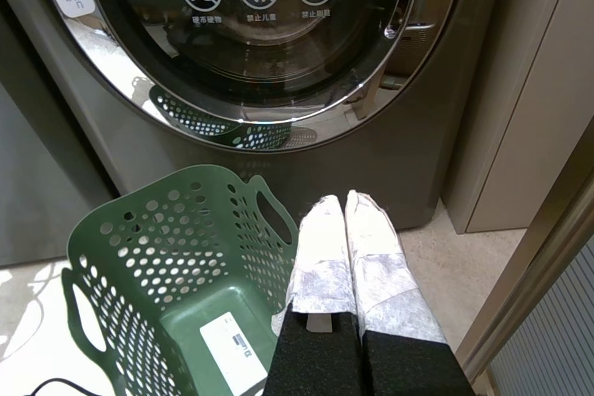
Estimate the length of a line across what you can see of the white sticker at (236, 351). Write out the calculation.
Real span ≈ 6.7 cm
Edges: (217, 363), (249, 344)
Span in pixels = √((249 − 217)² + (363 − 344)²) = 37 px
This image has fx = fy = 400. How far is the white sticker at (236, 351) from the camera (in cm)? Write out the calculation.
Depth = focal length × real span / span in pixels = 400 × 6.7 / 37 = 72.4 cm
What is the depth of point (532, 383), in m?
0.47
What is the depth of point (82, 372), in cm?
73.9
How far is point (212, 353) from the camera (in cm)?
74.7
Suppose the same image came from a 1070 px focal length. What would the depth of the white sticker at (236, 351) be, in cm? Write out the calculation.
Depth = focal length × real span / span in pixels = 1070 × 6.7 / 37 = 193.8 cm
